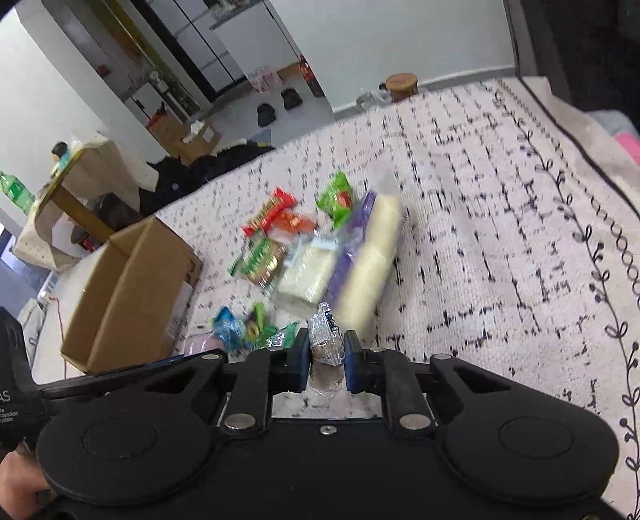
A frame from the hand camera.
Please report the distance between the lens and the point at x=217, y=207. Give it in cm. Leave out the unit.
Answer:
45.2
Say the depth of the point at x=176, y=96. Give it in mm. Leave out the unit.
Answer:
2504
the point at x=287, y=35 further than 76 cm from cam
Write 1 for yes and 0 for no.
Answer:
1
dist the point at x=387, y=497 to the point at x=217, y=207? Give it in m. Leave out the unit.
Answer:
0.473
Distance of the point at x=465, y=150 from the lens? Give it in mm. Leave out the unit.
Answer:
268
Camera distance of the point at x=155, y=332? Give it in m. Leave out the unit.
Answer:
0.295
